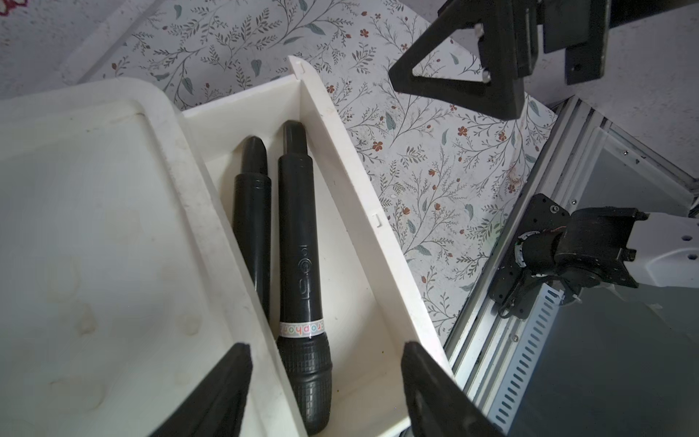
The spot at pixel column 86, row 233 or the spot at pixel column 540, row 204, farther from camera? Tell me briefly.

The spot at pixel column 540, row 204, I'd say.

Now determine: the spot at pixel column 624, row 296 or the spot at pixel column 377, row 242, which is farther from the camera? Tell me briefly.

That would be the spot at pixel column 624, row 296.

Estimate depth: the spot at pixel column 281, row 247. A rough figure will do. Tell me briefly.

It's 20 centimeters away.

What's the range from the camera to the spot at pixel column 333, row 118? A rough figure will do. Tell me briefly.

Depth: 20 centimeters.

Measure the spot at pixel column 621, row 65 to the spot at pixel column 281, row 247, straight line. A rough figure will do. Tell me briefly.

That's roughly 62 centimeters.

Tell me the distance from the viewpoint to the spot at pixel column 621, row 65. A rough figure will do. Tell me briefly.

Maybe 41 centimeters.

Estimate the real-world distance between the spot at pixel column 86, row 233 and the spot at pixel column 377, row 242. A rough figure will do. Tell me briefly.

I get 18 centimeters.

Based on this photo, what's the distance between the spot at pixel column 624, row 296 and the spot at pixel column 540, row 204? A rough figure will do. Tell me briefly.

My estimate is 21 centimeters.

